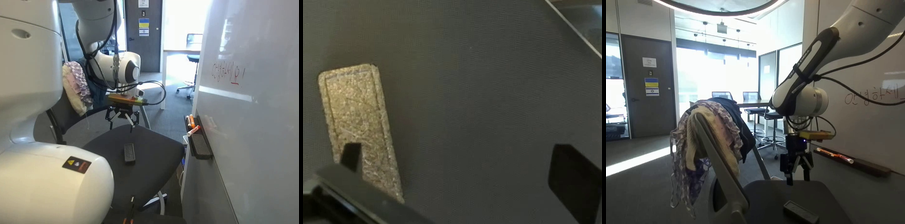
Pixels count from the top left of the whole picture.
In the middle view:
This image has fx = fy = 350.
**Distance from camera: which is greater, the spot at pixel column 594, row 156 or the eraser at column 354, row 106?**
The spot at pixel column 594, row 156

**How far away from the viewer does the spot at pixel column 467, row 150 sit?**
32 cm

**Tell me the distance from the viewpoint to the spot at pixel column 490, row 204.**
33 cm

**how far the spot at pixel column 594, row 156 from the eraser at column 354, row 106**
22 cm

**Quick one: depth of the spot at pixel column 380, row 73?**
30 cm

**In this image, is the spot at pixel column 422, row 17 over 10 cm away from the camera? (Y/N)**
Y

